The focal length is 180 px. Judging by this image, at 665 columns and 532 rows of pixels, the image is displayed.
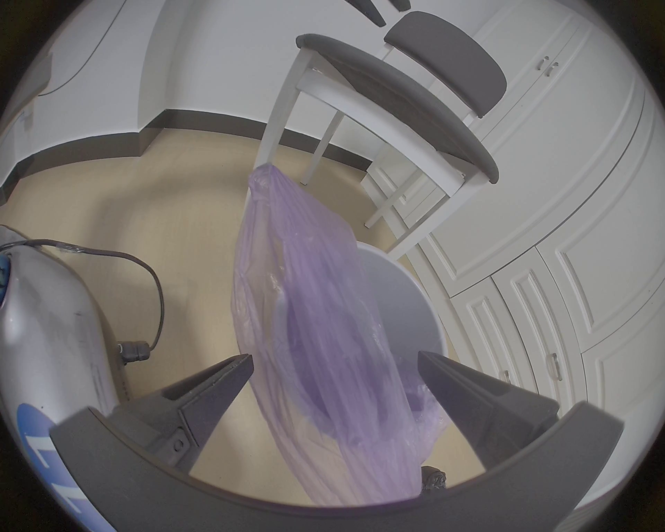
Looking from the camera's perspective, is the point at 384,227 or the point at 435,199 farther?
the point at 384,227

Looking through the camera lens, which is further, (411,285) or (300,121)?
(300,121)

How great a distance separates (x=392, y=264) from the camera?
0.833 feet

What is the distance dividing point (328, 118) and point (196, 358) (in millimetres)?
1093

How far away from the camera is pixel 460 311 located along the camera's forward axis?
0.591 metres

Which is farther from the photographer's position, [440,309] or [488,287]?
[440,309]

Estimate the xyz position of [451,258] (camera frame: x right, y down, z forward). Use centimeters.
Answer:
(46.3, -3.0, 62.2)

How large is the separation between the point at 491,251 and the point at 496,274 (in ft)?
0.265

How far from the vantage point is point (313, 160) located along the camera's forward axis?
633mm

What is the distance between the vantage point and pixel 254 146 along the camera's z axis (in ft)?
2.304

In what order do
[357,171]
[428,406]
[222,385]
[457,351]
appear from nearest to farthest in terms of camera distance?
[222,385], [428,406], [457,351], [357,171]

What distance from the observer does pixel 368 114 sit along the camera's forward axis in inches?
8.47

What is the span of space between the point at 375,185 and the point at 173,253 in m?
0.943

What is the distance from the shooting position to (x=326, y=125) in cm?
80.3

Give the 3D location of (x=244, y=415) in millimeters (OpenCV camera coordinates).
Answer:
(-151, 253, 232)

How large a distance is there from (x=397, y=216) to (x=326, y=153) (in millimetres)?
581

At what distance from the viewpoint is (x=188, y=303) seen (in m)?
0.288

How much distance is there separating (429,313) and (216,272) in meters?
0.416

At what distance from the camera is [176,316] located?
0.263 meters

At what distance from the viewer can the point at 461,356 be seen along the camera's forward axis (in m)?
0.585

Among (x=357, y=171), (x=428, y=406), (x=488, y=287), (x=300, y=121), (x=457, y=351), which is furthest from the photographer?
(x=357, y=171)

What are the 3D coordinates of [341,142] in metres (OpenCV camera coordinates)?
(0.054, -0.738, 0.937)

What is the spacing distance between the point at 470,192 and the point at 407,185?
38.4 cm
